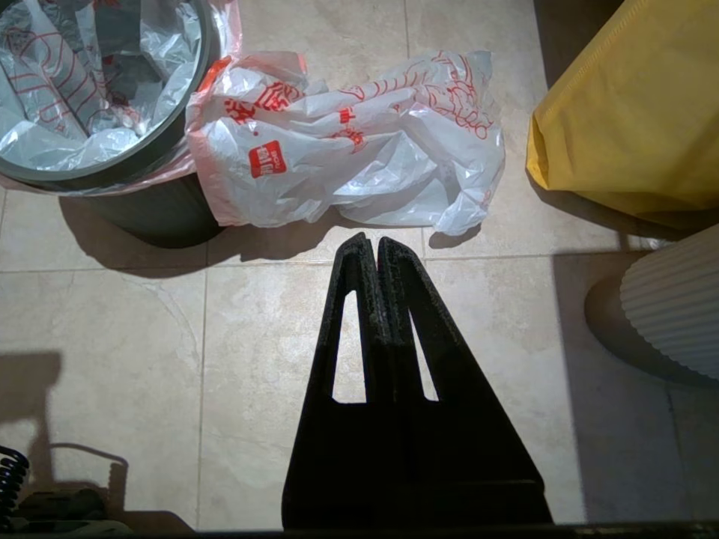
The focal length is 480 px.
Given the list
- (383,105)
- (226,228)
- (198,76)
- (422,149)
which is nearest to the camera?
(198,76)

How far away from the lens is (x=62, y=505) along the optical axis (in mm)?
505

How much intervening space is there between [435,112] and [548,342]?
340 mm

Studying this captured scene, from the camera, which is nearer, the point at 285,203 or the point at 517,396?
the point at 285,203

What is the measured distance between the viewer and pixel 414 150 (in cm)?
58.4

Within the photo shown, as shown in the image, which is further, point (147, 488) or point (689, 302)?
point (147, 488)

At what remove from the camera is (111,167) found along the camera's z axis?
0.406 metres

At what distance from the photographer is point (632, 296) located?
0.563 m

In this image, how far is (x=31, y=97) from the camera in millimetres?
493

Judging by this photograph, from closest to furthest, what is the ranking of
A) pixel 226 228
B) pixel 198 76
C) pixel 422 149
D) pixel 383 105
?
pixel 198 76 < pixel 383 105 < pixel 422 149 < pixel 226 228

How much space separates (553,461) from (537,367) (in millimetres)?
118

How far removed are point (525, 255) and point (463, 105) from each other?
232 millimetres

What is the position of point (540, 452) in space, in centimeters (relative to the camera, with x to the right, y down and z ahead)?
(23.0, 23.4, 62.5)

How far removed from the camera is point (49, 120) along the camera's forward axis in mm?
499

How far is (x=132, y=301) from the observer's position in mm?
659

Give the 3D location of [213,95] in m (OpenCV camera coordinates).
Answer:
(-0.124, -0.147, 0.404)

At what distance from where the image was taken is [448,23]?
0.757m

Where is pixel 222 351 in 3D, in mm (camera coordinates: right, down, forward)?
(-184, 110, 645)

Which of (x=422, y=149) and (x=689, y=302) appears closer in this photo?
(x=689, y=302)

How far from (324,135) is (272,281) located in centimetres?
25.5

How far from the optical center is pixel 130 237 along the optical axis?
0.684 metres

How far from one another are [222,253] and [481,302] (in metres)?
0.368

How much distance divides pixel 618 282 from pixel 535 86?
0.317m
